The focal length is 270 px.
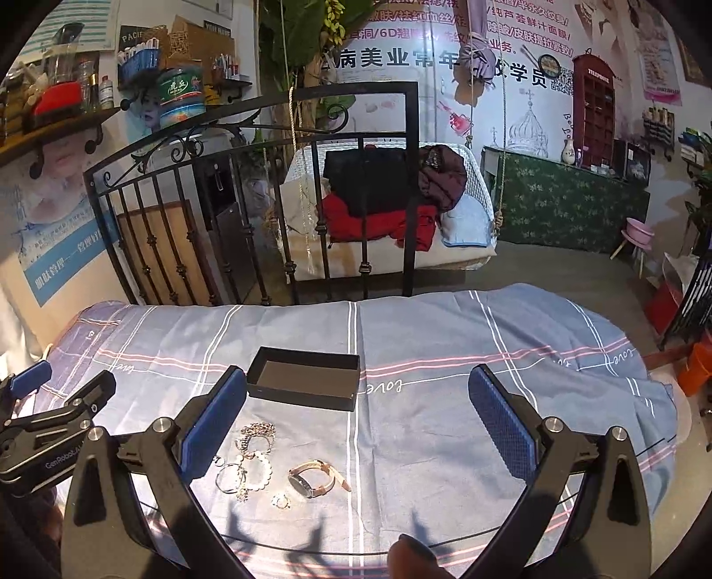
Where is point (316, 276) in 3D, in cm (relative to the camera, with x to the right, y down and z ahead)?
(-19.0, -5.5, 132.0)

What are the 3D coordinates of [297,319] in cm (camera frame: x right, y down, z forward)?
(-13.4, 7.1, 61.7)

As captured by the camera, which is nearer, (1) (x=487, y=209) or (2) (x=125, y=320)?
(2) (x=125, y=320)

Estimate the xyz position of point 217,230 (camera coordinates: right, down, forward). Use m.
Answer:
(-0.678, -0.285, 1.202)

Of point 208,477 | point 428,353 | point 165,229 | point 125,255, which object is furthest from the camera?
point 125,255

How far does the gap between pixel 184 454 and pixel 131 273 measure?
1.42 metres

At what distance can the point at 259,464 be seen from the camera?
1.111 feet

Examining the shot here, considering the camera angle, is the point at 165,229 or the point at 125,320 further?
the point at 165,229

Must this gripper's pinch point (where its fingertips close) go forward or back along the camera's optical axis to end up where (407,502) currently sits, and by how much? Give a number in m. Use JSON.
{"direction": "forward", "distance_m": 0.147}

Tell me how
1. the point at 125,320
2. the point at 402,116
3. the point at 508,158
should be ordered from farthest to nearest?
the point at 402,116 → the point at 508,158 → the point at 125,320

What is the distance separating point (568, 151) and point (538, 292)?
228.6 cm

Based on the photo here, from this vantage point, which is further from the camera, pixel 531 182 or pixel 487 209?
pixel 531 182

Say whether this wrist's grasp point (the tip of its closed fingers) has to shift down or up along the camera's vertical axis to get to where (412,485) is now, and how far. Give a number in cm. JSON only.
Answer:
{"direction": "down", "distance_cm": 23.4}

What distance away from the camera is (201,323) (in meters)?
0.61

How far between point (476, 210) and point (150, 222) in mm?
1484

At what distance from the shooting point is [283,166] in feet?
6.39

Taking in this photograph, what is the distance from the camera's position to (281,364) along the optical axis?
516mm

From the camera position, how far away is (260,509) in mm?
270

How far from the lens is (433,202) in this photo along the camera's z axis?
1.32 m

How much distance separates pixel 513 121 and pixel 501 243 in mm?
1153

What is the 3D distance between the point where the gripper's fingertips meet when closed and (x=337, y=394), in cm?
36.1

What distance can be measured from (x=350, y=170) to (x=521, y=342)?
3.738ft

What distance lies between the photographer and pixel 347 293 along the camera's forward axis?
1493 millimetres

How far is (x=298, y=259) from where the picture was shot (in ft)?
4.31

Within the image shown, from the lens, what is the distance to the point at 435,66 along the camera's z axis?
1648mm

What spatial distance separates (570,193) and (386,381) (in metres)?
2.30

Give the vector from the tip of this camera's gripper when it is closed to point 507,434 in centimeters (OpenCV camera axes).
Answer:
(5.0, 1.2, -5.7)
